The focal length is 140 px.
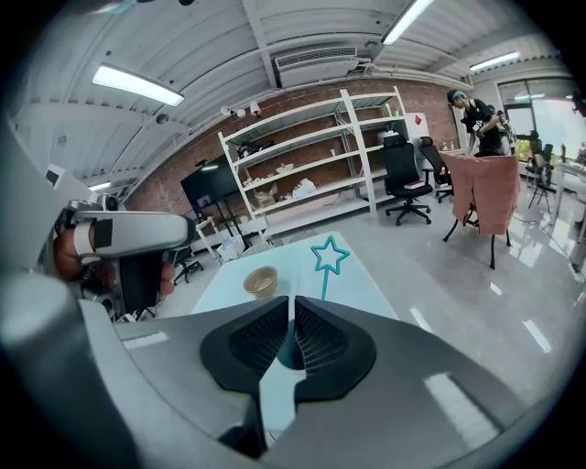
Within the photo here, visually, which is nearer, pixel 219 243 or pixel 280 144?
pixel 280 144

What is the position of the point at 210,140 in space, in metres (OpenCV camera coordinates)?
(-1.896, -2.112, 2.511)

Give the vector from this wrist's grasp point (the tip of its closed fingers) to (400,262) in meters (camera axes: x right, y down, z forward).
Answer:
(1.103, 0.244, 1.090)

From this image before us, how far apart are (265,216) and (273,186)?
2.589ft

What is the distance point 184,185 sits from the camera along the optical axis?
105.07 inches

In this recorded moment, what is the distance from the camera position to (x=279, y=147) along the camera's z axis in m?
2.032

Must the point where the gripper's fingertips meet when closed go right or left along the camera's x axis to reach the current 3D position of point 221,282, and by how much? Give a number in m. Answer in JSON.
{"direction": "left", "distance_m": 0.337}

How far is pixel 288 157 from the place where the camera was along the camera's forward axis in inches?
101.01

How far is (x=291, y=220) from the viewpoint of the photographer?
2.914 m

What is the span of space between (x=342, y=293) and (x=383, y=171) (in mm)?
2734

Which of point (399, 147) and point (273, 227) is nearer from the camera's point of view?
point (399, 147)

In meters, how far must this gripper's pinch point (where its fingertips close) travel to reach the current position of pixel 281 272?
0.444

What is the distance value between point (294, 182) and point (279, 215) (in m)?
0.798

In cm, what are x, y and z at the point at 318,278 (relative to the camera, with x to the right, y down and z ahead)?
(8.4, 15.6, 45.7)

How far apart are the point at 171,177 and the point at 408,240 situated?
507.1cm

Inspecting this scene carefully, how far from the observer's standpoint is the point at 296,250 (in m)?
0.638

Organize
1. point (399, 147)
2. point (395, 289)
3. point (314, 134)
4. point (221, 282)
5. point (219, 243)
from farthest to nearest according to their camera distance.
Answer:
1. point (219, 243)
2. point (314, 134)
3. point (399, 147)
4. point (395, 289)
5. point (221, 282)

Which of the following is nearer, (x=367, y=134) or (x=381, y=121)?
(x=381, y=121)

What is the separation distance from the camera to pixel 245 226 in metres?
3.214

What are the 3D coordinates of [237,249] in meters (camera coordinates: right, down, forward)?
(-0.866, 0.250, 2.042)

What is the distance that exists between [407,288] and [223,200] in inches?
132.35

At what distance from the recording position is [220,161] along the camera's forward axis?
7.961ft

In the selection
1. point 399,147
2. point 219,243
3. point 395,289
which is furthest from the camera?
point 219,243

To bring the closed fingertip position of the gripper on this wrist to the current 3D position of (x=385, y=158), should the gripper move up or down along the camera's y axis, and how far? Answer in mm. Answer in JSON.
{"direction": "up", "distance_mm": 1162}

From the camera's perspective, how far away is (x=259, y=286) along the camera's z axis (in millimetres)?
472

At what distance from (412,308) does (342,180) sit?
2257 millimetres

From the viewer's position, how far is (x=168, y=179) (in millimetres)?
2823
